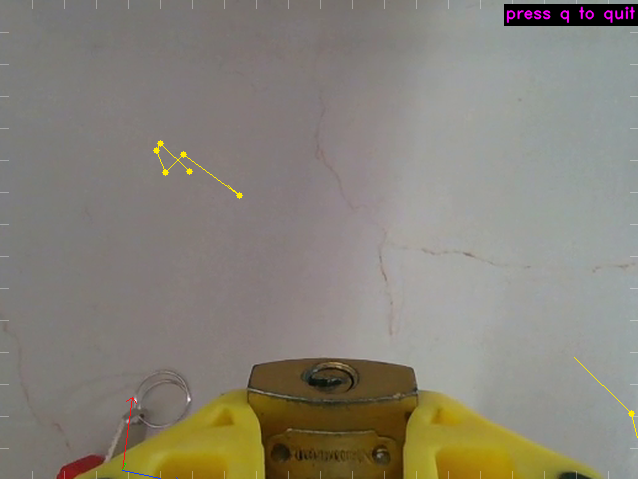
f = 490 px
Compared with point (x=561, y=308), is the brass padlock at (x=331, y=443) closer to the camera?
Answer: Yes
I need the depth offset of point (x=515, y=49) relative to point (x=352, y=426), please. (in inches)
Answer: by 4.9 inches
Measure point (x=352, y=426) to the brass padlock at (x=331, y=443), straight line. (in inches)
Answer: About 0.2 inches, straight-line.
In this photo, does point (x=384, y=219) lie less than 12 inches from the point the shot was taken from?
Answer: Yes
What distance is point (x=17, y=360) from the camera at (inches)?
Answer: It's about 8.6 inches away.
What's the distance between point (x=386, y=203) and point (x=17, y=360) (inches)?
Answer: ~7.0 inches
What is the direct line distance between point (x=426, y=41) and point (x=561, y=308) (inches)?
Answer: Around 5.0 inches.
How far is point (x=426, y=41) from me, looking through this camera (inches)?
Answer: It's 8.4 inches away.
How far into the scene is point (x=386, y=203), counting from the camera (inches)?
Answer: Somewhere near 8.0 inches.
